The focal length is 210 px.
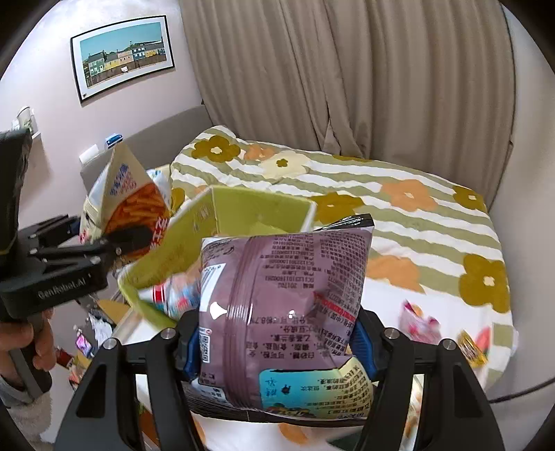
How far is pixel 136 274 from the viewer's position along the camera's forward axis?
0.316 meters

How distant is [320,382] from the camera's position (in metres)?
0.055

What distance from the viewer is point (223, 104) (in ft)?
4.360

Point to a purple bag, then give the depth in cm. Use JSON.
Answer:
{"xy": [281, 312], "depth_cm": 6.6}

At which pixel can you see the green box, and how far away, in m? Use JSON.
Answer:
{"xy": [243, 212], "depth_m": 0.456}

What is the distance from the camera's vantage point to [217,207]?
47.3 cm

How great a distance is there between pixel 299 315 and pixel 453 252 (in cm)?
78.5

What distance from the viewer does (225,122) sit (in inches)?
56.42

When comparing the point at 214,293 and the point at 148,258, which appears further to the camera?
the point at 148,258

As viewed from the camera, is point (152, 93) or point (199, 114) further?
point (199, 114)

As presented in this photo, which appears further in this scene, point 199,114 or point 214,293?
point 199,114

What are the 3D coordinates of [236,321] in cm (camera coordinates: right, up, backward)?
(-1.4, -2.9, -6.7)

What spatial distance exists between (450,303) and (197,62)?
1.855 m

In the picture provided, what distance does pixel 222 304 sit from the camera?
0.072 metres

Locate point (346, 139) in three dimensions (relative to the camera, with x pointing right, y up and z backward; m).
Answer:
(0.405, 0.562, -1.116)

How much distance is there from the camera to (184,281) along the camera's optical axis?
1.065ft

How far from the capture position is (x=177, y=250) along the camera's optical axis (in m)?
0.399

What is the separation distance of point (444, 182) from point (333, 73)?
83.6cm

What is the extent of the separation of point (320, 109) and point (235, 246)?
1.282m
